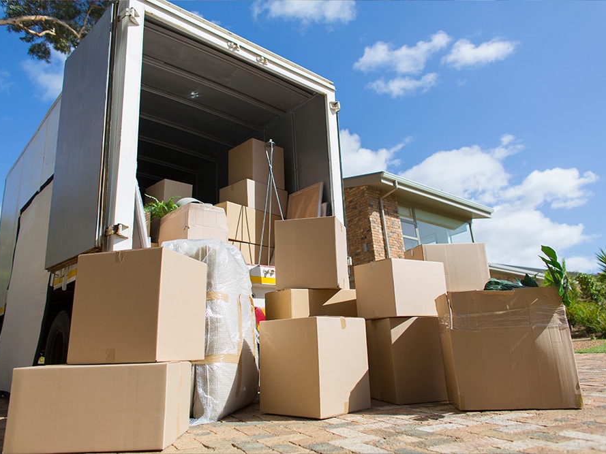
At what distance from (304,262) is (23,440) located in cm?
224

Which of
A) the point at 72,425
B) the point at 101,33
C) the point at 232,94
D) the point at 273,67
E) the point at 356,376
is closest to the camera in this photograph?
the point at 72,425

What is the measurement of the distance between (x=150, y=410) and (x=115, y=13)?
10.4 feet

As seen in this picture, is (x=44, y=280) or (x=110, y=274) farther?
(x=44, y=280)

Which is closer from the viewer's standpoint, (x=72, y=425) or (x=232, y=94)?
(x=72, y=425)

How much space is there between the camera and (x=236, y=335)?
285 centimetres

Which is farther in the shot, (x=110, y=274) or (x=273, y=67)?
(x=273, y=67)

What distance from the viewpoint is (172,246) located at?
2914 mm

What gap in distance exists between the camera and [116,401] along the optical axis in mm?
1979

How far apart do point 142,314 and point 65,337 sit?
1.86 meters

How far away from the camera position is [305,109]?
5629mm

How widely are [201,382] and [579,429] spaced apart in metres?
1.96

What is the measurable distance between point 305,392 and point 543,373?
1333 millimetres

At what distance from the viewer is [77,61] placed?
13.4ft

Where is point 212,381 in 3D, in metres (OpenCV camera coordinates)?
(-0.55, 0.94, 2.63)

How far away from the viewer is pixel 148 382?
2015 millimetres

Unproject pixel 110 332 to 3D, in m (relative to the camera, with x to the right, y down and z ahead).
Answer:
(-0.98, 0.54, 2.18)

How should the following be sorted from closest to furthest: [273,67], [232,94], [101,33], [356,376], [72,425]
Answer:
[72,425] → [356,376] → [101,33] → [273,67] → [232,94]

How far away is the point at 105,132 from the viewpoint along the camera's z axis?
10.7 feet

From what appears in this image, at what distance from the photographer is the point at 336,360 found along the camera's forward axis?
2.67 m

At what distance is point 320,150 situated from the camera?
205 inches

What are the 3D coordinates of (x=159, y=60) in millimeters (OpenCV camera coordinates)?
(-1630, -1894, 4896)

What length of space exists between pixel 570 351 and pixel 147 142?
612 cm
